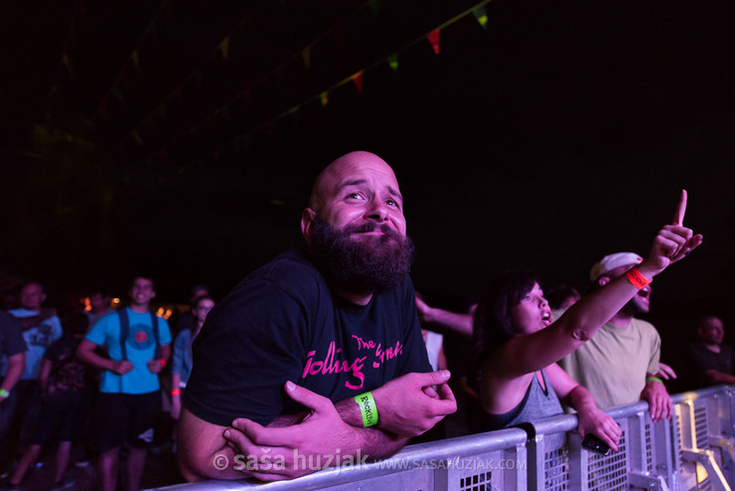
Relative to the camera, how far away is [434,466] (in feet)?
4.61

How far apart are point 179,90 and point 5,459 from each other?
534cm

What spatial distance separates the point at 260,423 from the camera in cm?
117

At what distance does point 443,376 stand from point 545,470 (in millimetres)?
703

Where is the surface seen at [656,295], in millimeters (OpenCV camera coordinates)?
(11809, 2053, 18625)

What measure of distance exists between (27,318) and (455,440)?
5109mm

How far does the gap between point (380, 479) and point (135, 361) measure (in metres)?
3.57

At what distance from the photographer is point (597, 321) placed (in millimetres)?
1772

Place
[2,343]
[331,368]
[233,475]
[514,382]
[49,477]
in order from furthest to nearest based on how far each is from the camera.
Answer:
1. [49,477]
2. [2,343]
3. [514,382]
4. [331,368]
5. [233,475]

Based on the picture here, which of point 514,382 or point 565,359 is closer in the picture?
point 514,382

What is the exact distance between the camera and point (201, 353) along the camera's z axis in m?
1.20

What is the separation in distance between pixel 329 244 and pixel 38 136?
20.7m

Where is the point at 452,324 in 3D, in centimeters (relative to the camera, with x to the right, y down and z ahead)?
(81, 75, 433)

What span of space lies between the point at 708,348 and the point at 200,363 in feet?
20.6

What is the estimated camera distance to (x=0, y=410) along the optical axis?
4.02 m

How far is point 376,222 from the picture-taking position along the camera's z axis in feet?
5.33

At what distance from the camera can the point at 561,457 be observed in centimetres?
185

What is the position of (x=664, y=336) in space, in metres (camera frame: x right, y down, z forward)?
(12.68, 3.87, 19.39)

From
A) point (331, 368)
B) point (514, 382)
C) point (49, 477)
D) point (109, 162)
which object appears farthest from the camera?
point (109, 162)

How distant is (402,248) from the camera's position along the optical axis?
1617 millimetres

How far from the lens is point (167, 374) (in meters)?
6.31

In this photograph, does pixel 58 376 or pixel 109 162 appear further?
pixel 109 162

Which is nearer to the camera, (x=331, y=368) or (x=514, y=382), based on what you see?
(x=331, y=368)
